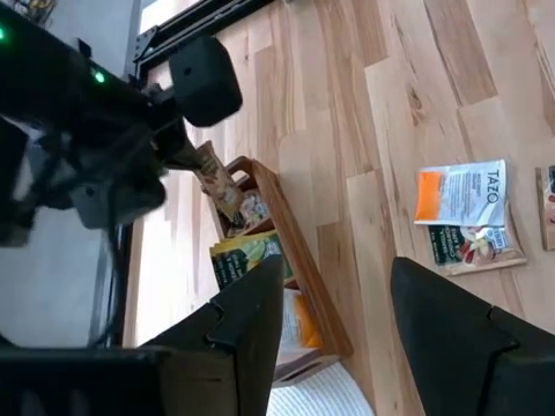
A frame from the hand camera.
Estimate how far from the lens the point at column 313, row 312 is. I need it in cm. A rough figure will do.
approximately 36cm
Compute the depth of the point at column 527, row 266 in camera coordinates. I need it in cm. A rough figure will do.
approximately 31cm
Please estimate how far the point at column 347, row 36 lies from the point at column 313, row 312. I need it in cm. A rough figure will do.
approximately 37cm
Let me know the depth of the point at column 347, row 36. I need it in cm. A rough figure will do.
approximately 50cm
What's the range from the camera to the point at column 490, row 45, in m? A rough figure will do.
approximately 0.39m
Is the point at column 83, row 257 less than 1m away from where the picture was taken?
no
